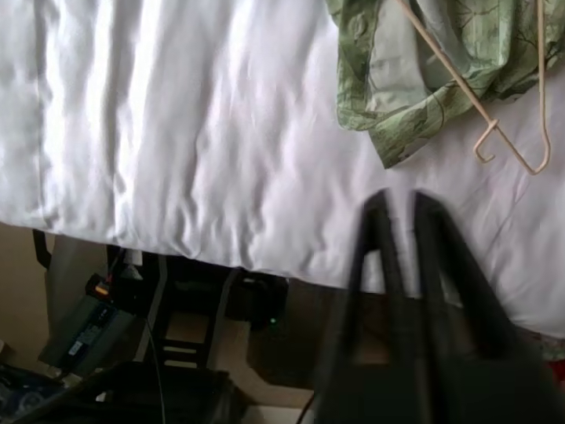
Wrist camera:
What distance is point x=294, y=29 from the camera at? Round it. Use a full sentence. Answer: The estimated depth of point x=294, y=29 from the camera is 39 cm.
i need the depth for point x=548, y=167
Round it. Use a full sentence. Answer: Point x=548, y=167 appears at a camera distance of 41 cm.
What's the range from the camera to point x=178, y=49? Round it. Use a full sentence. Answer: Looking through the camera, point x=178, y=49 is about 41 cm away.
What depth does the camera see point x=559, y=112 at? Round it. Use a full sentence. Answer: Point x=559, y=112 has a depth from the camera of 39 cm.
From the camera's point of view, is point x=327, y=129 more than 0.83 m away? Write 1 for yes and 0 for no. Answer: 0
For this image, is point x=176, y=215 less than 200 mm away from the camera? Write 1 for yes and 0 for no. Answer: 0
